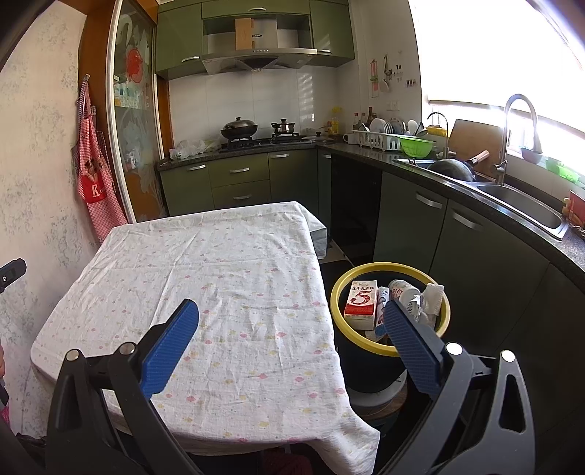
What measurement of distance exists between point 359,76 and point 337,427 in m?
2.210

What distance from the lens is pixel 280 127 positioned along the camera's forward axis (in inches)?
69.59

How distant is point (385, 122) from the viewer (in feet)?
4.341

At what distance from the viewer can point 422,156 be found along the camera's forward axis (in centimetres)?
101.7

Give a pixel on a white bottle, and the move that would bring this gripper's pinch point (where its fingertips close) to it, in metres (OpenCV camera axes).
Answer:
(404, 290), offset (0.208, 0.059, 0.240)

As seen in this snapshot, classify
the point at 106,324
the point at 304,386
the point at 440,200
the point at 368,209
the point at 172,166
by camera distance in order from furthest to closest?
the point at 172,166 → the point at 368,209 → the point at 440,200 → the point at 106,324 → the point at 304,386

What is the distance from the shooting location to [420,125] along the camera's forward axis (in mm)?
1118

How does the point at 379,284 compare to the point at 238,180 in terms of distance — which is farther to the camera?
the point at 238,180

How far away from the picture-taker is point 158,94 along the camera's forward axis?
54.35 inches

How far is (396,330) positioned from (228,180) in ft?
5.638

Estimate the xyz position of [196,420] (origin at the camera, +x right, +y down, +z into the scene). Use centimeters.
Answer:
(-10.0, 19.2, 16.4)

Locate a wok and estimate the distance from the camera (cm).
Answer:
[239, 130], 163.4 cm

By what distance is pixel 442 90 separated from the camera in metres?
0.930

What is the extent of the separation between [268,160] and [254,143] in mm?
251

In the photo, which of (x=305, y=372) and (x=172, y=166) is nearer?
(x=305, y=372)

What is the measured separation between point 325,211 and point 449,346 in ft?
5.776

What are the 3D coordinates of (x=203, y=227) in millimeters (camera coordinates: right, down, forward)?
(-236, -33, 576)

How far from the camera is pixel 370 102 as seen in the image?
161.4 cm

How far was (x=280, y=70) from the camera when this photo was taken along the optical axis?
1.745m
